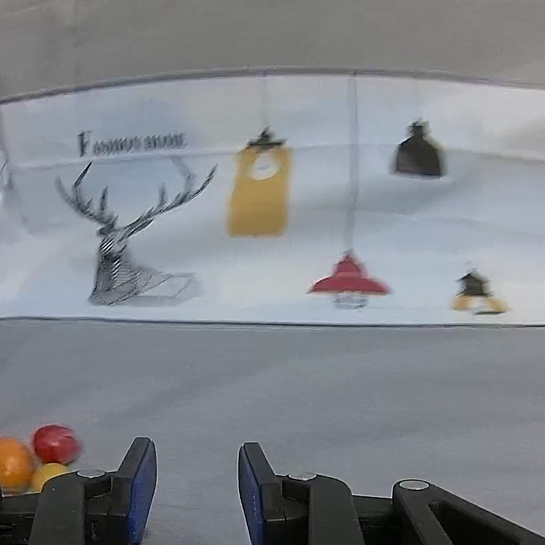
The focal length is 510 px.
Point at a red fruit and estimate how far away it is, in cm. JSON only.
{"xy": [57, 444], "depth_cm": 34.3}
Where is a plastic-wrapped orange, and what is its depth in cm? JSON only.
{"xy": [8, 459], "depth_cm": 32.6}
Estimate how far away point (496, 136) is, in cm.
44.1
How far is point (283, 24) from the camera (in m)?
0.467
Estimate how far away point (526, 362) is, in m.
0.376
